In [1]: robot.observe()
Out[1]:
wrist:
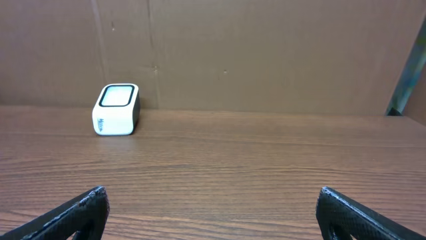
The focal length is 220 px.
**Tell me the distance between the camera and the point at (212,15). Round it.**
54 centimetres

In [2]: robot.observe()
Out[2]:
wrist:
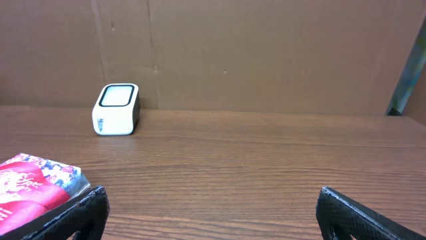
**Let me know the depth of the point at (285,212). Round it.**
31 centimetres

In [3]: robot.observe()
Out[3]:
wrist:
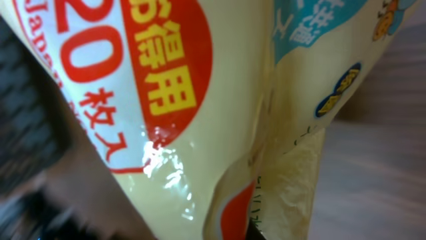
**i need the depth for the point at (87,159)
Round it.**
48 centimetres

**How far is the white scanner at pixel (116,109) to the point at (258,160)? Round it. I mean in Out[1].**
33 centimetres

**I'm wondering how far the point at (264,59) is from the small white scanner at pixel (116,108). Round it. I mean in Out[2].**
39 centimetres

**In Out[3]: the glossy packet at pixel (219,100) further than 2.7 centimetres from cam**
Yep

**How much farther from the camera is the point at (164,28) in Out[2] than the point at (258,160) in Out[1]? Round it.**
13 centimetres

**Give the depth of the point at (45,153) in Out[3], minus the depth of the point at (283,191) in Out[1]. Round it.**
7 centimetres

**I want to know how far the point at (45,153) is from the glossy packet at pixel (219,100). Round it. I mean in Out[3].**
50 centimetres

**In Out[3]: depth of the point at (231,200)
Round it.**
6 centimetres

